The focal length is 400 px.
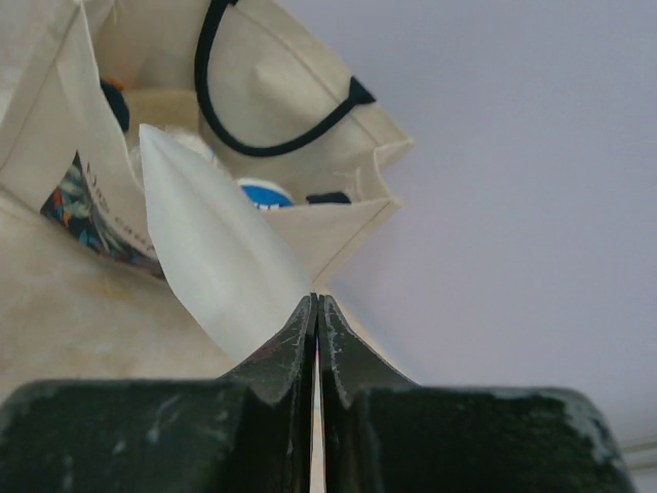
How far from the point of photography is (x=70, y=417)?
3.2 cm

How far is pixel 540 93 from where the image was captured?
39.4 cm

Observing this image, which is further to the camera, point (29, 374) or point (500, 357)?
point (500, 357)

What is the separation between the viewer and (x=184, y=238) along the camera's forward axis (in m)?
0.160

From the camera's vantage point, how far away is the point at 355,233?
0.357m

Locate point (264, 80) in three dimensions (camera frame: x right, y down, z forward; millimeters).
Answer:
(-71, -188, 445)

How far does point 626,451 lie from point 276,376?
64.5 cm

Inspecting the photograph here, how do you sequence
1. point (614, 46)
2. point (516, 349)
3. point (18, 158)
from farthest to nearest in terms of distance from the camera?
point (516, 349), point (614, 46), point (18, 158)

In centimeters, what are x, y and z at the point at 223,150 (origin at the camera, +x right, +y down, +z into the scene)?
(-12.4, -11.7, 47.3)

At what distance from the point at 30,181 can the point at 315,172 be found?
10.94 inches

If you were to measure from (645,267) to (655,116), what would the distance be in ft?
0.520

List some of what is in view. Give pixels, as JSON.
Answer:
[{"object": "filter", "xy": [210, 247]}]

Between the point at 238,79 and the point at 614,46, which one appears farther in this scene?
the point at 238,79

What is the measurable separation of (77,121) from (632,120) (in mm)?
463

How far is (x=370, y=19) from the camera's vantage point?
427mm

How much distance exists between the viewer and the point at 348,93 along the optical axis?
422mm

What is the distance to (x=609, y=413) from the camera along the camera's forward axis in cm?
52.3

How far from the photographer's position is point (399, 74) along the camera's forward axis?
440mm
